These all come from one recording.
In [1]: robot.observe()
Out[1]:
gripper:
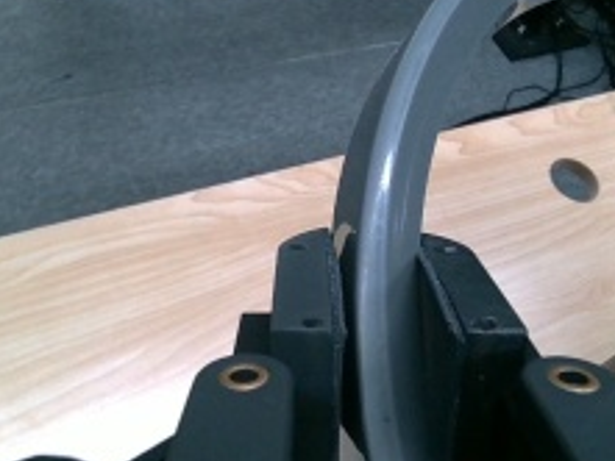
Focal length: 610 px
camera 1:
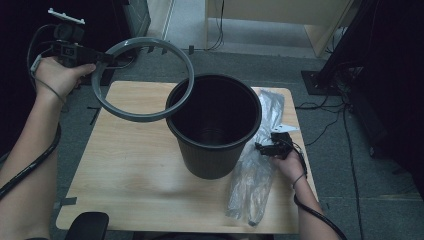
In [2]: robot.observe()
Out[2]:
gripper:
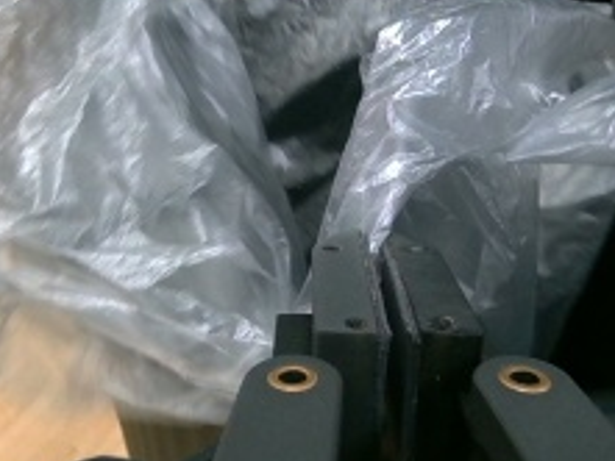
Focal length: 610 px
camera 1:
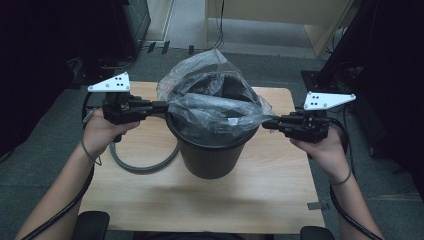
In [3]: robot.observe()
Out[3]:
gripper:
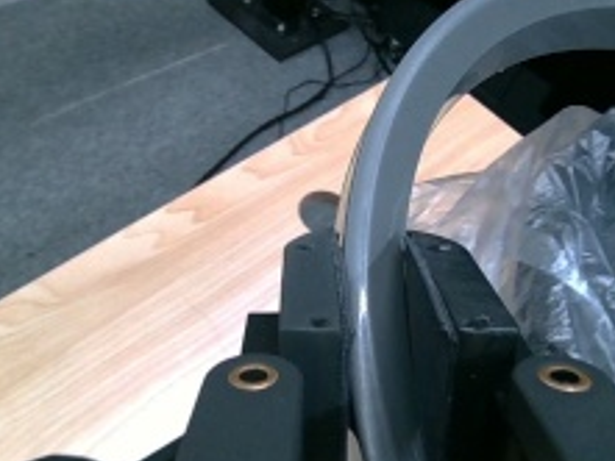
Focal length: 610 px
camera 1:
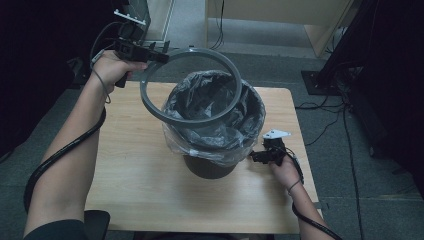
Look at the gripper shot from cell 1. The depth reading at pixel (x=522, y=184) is 21.5 inches.
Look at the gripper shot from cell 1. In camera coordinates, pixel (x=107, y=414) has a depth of 15.0 inches.
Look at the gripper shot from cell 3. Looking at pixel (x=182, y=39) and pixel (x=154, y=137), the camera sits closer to pixel (x=154, y=137).
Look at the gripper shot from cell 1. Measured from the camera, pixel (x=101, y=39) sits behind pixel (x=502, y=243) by 36.9 inches.
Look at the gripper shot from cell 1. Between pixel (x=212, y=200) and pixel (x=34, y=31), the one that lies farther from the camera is pixel (x=34, y=31).
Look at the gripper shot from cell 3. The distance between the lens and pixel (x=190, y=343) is 16.6 inches.
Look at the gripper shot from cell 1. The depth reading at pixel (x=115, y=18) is 58.5 inches.
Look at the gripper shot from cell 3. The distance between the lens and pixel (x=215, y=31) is 65.5 inches.
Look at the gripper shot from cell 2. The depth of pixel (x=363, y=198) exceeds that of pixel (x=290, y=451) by 2.8 inches.
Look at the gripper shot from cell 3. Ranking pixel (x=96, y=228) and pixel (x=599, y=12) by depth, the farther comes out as pixel (x=96, y=228).
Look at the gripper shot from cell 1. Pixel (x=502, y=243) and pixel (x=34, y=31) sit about 51.3 inches from each other.
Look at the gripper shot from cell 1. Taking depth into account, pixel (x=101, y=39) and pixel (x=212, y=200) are 44.6 inches apart.
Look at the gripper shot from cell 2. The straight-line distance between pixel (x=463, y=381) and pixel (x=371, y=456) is 0.6 inches.
